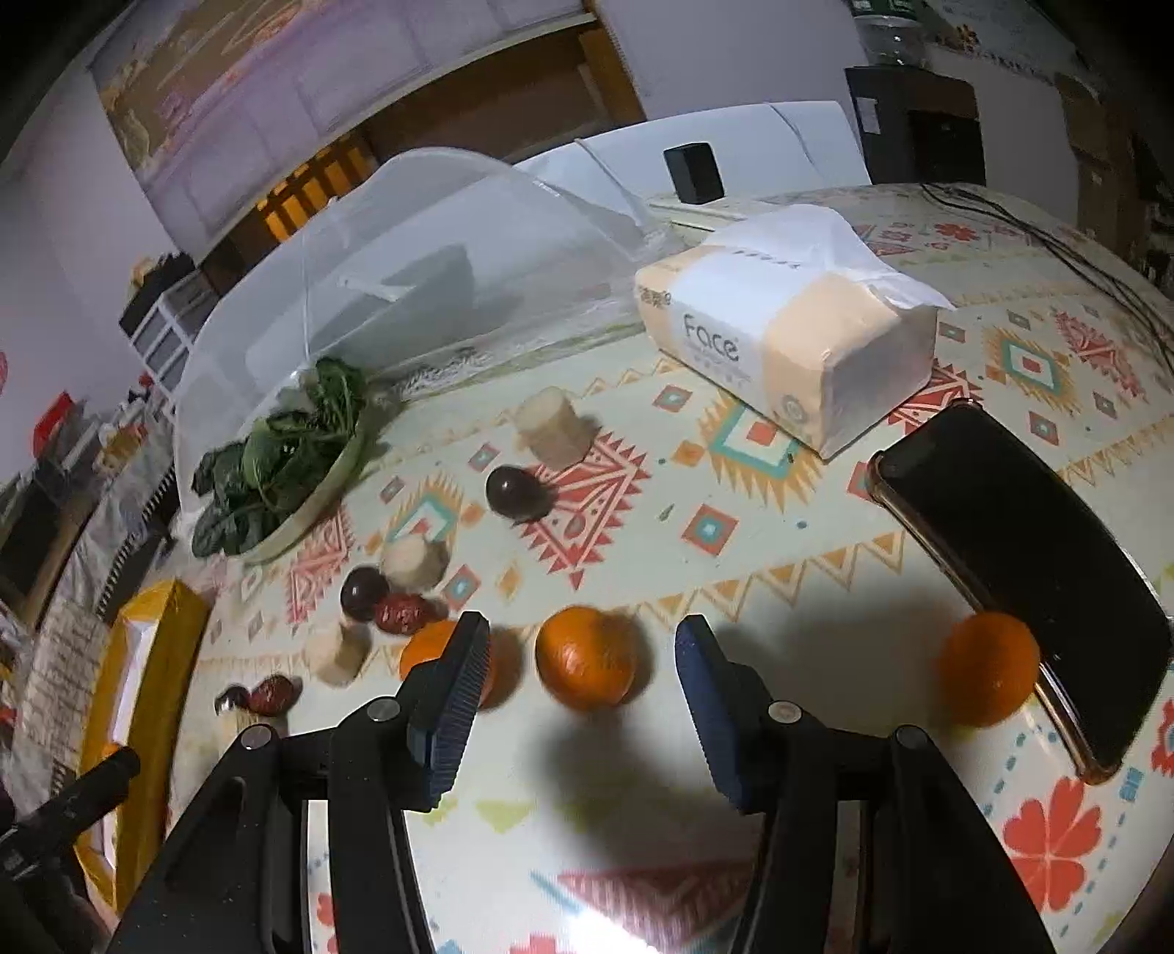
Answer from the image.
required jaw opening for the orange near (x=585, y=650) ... 31 mm
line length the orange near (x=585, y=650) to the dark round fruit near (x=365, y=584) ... 122 mm
